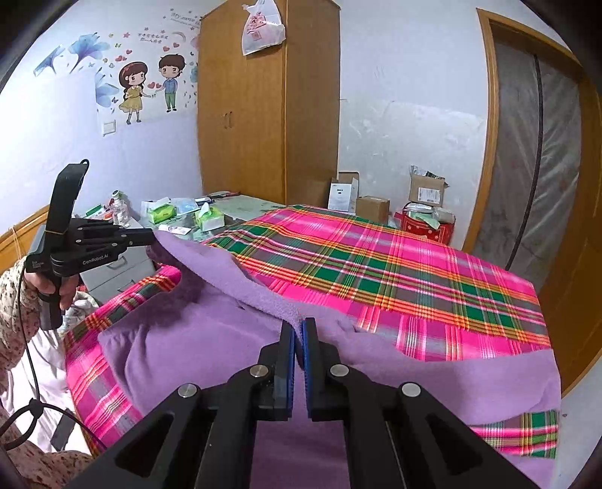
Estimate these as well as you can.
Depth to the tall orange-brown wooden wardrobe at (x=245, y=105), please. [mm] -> About 1023 millimetres
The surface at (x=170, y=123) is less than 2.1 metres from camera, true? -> Yes
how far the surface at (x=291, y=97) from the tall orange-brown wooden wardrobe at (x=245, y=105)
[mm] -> About 278 millimetres
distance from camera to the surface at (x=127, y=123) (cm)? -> About 93.5 centimetres
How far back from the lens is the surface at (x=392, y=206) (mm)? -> About 1375 millimetres
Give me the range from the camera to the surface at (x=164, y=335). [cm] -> About 26.8 centimetres
